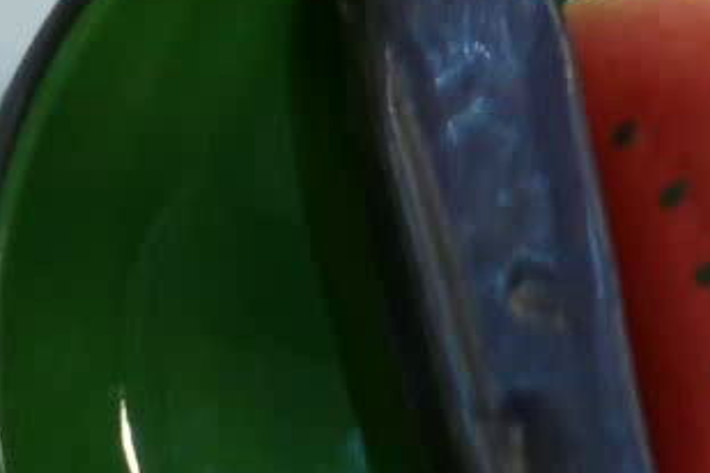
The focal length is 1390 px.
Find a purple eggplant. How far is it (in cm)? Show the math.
Pixel: (504, 292)
Edge pixels: (407, 385), (626, 333)
Size in pixels = sqrt((626 - 407)**2 + (385 - 333)**2) = 225 px
Actual size ~ 3.8 cm
Depth = focal length * actual size / size in pixels = 1390 * 3.8 / 225 = 23.5 cm
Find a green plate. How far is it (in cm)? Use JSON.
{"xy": [178, 416], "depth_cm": 24.5}
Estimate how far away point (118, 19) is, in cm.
23.4
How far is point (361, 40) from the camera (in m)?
0.238
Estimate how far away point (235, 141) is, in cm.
25.5
